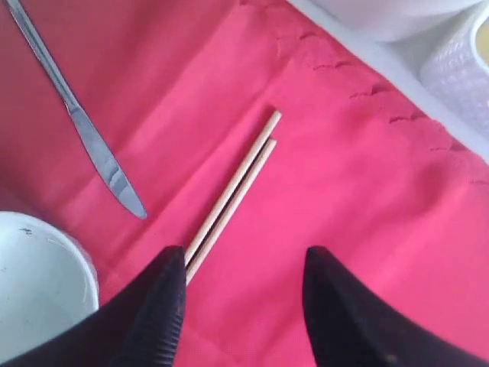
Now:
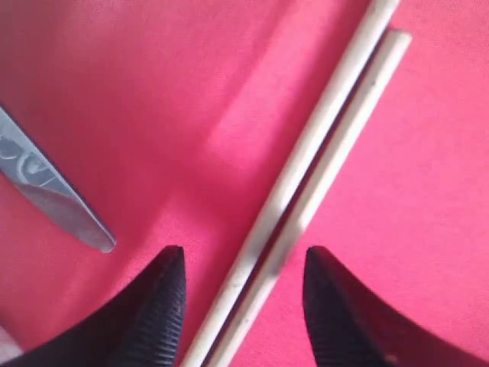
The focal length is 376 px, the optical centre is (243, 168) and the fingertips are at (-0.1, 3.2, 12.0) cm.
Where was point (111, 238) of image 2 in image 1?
[144, 212]
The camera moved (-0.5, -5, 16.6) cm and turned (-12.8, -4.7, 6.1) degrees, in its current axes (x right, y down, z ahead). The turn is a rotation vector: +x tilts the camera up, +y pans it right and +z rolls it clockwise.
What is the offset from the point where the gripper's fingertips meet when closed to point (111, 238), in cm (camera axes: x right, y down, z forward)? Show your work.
In image 1: (144, 212)
Lens distortion: small
With the camera's turn undone = (144, 212) rotated by (12.8, 4.7, -6.1) degrees = (177, 136)
Disparity in y = 136 - 238 = -102 px
Pixels from centre = 136 - 168 = -32 px
Depth = (focal length * move down - pixels from centre * move ahead) / disparity = (376 * (-5) - (-32) * 16.6) / (-102) = (-1880 - (-531.2)) / (-102) = -1348.8 / (-102) = 13.2 cm
Right of the camera = (x - centre x) * depth / focal length = (111 - 243) * 13.2 / 376 = -4.6 cm
Down from the camera = (y - centre y) * depth / focal length = (238 - 168) * 13.2 / 376 = 2.5 cm
From the fingertips = (right, down, depth) - fingertips = (-4.6, 2.5, 13.2) - (-0.1, 3.2, 12.0) = (-4.5, -0.7, 1.2) cm
Between the fingers? maybe
